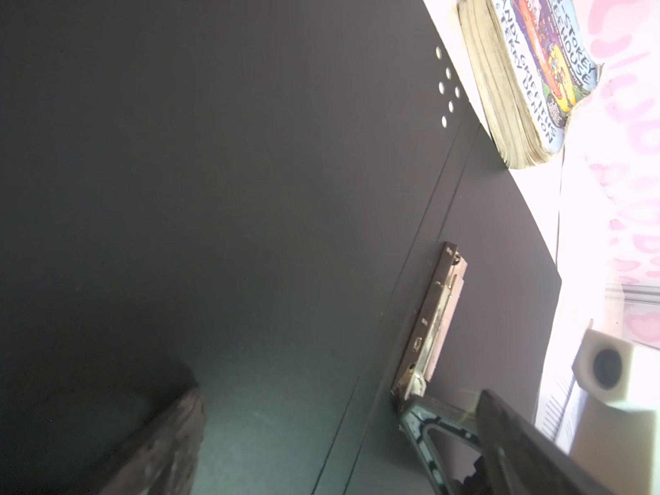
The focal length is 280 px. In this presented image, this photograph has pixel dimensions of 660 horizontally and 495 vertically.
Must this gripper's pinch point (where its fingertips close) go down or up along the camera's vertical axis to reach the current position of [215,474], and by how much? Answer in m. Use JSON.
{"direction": "down", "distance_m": 0.026}

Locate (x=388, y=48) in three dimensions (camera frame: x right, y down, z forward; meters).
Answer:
(0.034, -0.107, 0.157)

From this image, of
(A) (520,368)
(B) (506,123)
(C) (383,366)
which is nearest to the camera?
(C) (383,366)

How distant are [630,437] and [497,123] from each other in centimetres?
20.5

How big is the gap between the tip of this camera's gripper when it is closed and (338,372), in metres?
0.041

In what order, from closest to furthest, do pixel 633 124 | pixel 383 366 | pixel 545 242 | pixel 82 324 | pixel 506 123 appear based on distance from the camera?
pixel 82 324
pixel 383 366
pixel 506 123
pixel 545 242
pixel 633 124

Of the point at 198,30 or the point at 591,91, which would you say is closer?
the point at 198,30

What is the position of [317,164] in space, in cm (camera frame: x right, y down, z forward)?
(-0.5, -3.5, 12.7)

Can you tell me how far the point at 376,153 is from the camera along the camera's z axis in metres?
0.150

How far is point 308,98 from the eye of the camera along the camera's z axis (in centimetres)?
12.4

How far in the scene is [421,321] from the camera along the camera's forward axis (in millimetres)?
171

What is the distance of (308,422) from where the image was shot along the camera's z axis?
12.5 cm

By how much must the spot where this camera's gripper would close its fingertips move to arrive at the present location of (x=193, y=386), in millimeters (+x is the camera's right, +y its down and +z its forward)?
(-49, -6, 1)

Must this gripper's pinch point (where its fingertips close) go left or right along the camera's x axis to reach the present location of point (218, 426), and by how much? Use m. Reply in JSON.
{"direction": "left", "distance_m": 0.043}

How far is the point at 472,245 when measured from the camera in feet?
0.697

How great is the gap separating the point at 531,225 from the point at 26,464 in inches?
14.62

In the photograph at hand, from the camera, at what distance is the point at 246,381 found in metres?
0.108

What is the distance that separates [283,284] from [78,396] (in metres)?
0.067

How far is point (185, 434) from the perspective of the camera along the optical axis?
0.084 metres

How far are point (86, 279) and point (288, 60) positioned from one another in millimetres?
104

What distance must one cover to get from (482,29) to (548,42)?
0.105 m

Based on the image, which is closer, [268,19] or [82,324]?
[82,324]

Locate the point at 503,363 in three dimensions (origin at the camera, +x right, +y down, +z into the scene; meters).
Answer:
(0.158, 0.098, 0.246)

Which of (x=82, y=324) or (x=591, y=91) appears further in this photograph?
(x=591, y=91)

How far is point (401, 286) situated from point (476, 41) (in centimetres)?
18.5

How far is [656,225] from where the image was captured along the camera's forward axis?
50.3cm

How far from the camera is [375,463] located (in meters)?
0.150
